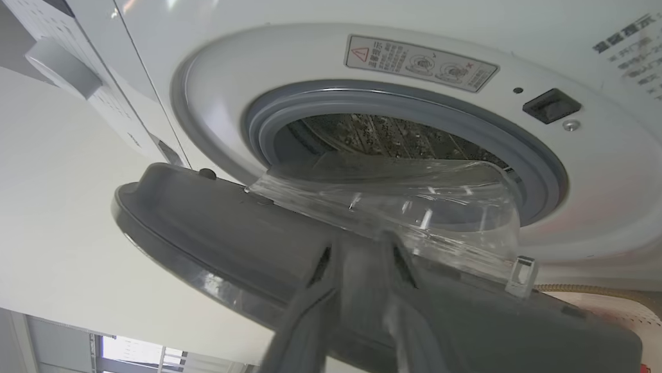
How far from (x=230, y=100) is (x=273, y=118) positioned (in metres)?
0.035

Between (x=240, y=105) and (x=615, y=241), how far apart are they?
354mm

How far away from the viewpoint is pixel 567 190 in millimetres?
224

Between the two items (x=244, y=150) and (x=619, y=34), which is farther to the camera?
(x=244, y=150)

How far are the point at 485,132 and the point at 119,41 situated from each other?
0.229m

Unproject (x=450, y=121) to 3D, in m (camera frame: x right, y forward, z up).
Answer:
(0.070, 0.181, 0.038)

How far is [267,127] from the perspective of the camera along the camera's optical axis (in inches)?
10.32

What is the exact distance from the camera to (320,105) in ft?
0.686

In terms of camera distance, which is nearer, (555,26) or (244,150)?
(555,26)

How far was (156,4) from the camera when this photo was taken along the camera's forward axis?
150 mm

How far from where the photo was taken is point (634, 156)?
0.499 feet

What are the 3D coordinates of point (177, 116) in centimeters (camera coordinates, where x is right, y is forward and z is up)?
(-13.4, 28.2, 6.2)

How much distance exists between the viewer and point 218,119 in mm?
284

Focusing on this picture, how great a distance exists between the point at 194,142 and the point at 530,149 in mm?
299

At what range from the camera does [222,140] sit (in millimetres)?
336

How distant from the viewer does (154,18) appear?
16.1 cm

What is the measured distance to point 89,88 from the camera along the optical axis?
27.3 centimetres

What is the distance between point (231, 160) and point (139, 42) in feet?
0.687

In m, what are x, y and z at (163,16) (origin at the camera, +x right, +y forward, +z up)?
(-0.082, 0.157, 0.084)

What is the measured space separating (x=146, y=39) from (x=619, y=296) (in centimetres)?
54.6
